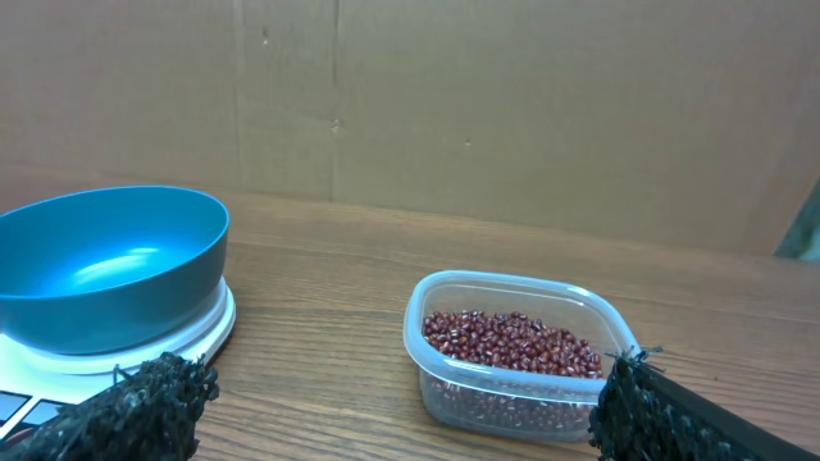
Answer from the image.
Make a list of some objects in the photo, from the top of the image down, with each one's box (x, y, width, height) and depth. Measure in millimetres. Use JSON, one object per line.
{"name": "blue bowl", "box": [0, 186, 229, 169], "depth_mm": 357}
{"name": "clear plastic container", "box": [404, 270, 237, 172], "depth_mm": 260}
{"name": "white kitchen scale", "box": [0, 278, 236, 164], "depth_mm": 271}

